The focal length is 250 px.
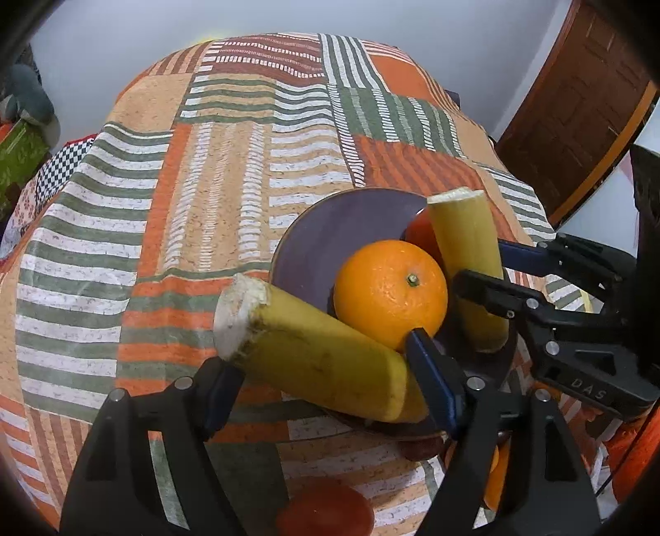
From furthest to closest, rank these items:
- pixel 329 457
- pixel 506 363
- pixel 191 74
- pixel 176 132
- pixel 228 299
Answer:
pixel 191 74 > pixel 176 132 > pixel 506 363 > pixel 329 457 > pixel 228 299

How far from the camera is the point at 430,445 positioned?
0.381 feet

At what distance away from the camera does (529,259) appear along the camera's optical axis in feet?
0.411

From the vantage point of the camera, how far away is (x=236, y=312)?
0.078 metres

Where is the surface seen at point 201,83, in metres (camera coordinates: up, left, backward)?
(0.244, 0.173, -0.240)

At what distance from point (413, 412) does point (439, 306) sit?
0.058m

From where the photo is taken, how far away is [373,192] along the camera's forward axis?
20.7 cm

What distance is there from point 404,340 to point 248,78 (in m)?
0.360

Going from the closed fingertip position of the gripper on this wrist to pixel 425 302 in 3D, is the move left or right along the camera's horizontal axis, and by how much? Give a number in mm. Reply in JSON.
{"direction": "right", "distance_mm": 49}

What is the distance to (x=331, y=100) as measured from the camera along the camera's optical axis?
293 millimetres

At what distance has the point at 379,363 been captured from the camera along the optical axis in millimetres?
100

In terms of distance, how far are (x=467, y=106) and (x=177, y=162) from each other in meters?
1.950

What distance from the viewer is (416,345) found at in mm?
100

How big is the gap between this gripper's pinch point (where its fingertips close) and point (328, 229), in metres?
0.082

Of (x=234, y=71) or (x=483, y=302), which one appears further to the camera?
(x=234, y=71)

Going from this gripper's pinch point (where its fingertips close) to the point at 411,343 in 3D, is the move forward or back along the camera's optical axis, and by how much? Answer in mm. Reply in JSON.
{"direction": "back", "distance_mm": 25}

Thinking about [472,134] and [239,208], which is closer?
[239,208]

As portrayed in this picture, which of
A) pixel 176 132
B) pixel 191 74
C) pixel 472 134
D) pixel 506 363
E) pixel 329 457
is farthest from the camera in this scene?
pixel 472 134

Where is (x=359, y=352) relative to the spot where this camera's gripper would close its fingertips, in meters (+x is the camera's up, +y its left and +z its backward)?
(0.001, -0.011, 0.036)

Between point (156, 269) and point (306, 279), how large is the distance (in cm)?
11.6

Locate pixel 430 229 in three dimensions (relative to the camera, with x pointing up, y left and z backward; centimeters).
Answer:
(2.6, -7.0, -16.8)

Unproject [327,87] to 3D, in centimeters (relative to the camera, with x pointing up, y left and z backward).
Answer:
(26.4, 0.5, -30.8)

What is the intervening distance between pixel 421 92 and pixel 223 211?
0.417 meters

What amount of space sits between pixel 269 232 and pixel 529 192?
41.8 centimetres

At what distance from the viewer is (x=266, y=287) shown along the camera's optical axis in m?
0.083

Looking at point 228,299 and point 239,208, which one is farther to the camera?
point 239,208

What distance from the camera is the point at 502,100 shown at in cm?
133.3
